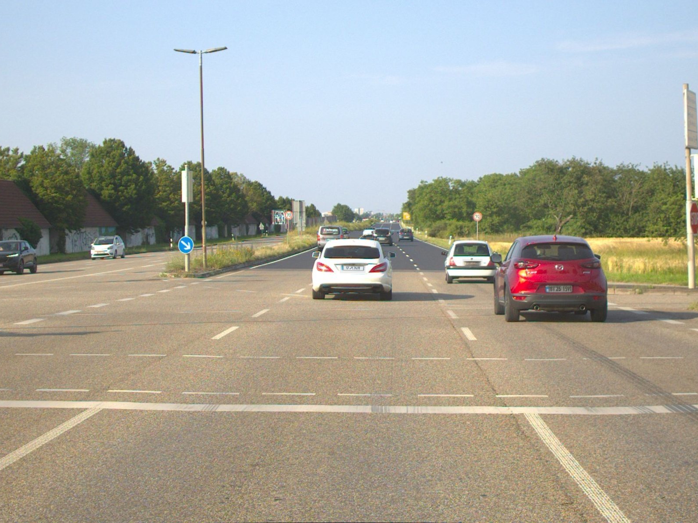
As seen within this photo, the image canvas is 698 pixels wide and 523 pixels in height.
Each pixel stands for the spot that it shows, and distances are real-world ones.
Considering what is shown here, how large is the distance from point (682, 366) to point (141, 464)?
371 inches

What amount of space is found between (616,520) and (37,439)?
4883 millimetres

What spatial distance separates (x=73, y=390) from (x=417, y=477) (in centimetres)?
601

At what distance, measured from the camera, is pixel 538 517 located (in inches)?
335

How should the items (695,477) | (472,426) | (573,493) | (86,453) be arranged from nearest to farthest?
(573,493) < (695,477) < (86,453) < (472,426)

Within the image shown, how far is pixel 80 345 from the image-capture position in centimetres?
2134

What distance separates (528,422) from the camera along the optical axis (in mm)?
12873

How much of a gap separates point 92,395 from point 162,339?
793cm

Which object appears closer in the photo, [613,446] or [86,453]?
[86,453]

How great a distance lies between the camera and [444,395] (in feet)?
49.5

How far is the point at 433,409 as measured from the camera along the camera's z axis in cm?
1391

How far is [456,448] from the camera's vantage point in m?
11.2

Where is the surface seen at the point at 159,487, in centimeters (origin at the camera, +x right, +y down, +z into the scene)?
(-118, 140, 930)

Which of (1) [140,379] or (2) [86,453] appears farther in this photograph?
(1) [140,379]

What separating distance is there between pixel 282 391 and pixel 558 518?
7096 millimetres

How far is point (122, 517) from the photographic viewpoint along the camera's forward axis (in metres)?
8.39

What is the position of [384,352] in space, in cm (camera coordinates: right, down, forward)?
(49, 123, 2029)

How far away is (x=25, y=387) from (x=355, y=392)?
134 inches

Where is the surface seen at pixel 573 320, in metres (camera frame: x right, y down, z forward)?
(3.84, 0.99, 25.52)

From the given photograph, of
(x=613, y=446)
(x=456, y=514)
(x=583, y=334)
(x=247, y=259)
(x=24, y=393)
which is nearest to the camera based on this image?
(x=456, y=514)

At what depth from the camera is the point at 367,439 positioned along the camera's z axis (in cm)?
1180

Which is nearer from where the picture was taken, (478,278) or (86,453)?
(86,453)

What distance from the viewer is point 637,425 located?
12.8 metres
